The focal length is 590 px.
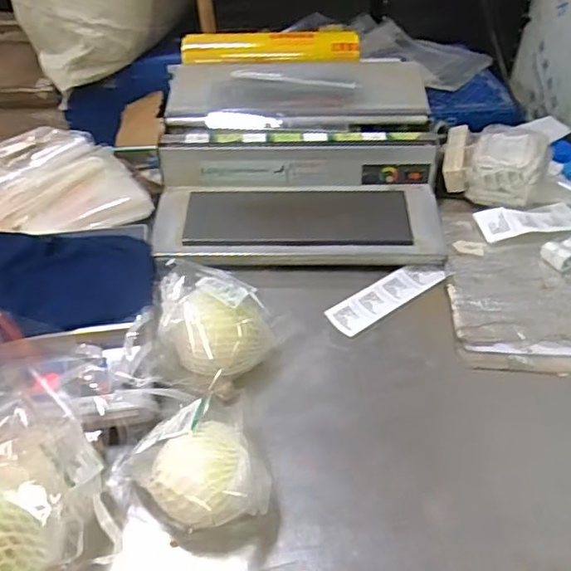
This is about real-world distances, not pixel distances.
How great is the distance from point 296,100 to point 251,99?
8.4 centimetres

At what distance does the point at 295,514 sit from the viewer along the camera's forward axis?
2.188ft

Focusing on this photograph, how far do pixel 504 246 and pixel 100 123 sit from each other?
103.8 cm

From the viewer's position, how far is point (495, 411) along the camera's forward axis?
0.758 m

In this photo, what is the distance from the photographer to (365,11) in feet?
4.794

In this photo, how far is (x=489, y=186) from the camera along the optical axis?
1.040 metres

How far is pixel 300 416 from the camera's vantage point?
0.764 metres

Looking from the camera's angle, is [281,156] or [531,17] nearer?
[281,156]

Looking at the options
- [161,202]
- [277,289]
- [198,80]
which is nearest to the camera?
[277,289]

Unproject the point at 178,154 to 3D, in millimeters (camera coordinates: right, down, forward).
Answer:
(-186, -226, 1013)

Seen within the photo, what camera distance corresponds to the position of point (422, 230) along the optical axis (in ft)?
3.189

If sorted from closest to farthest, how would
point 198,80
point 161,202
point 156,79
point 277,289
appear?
1. point 277,289
2. point 161,202
3. point 198,80
4. point 156,79

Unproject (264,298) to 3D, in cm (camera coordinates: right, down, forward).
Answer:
(-3.2, 2.0, 89.0)

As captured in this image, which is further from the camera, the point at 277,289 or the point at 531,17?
the point at 531,17

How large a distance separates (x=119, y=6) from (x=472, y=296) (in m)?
1.034

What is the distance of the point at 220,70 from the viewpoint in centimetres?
115.1

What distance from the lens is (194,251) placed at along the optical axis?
94.9 cm

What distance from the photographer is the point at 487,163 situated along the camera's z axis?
1.049 meters

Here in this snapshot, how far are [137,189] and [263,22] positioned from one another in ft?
2.286

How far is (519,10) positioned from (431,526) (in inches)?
57.16

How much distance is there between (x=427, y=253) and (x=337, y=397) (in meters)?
0.305

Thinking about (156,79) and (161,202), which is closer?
(161,202)

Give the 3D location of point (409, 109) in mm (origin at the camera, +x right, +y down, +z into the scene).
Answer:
(227, -321, 1072)
